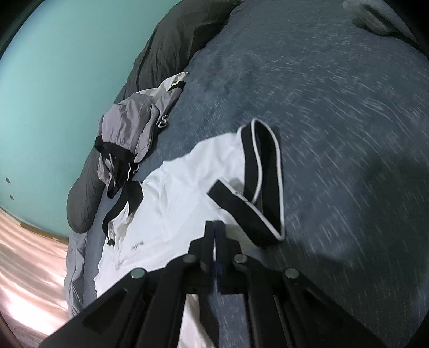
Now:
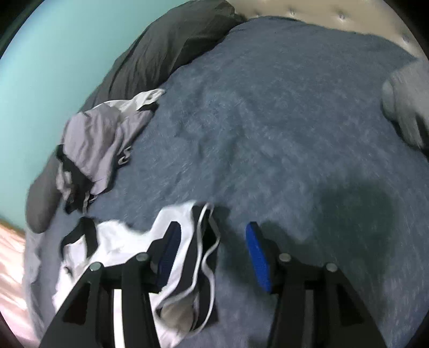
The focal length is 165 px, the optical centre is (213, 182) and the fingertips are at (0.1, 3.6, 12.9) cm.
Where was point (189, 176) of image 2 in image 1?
[221, 105]
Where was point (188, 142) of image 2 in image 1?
[216, 90]
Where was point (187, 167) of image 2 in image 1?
[219, 102]
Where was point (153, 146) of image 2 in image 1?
[187, 106]
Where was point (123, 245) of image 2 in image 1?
[168, 175]
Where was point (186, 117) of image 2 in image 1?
[211, 78]
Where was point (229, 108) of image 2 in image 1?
[243, 59]
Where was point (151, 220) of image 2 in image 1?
[193, 146]
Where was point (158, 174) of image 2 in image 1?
[194, 119]
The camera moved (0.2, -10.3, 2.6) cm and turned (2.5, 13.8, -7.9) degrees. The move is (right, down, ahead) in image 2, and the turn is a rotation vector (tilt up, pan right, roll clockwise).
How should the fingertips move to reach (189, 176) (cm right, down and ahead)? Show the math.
In image 1: (221, 105)
Lens distortion: too large to triangulate
Depth by eye ≈ 21.3 cm
Right of the camera = (x - centre x) · depth / focal length = (189 - 213) · 21.3 / 165 = -3.1 cm
Down from the camera = (y - centre y) · depth / focal length = (176 - 182) · 21.3 / 165 = -0.8 cm
Offset = (right, down, depth) - fingertips = (-3.1, -0.8, 21.3) - (0.1, 3.6, 12.9) = (-3.2, -4.4, 8.4) cm
Would the fingertips close on that exact spot? no
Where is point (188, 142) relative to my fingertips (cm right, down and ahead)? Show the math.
In image 1: (216, 90)
Lens distortion: too large to triangulate
Depth by eye ≈ 25.3 cm
Right of the camera ≈ -3.9 cm
Down from the camera ≈ -6.4 cm
Offset = (right, down, depth) - fingertips = (-3.9, -6.4, 25.3) - (0.1, 3.6, 12.9) = (-4.0, -10.0, 12.4) cm
Would the fingertips close on that exact spot? no
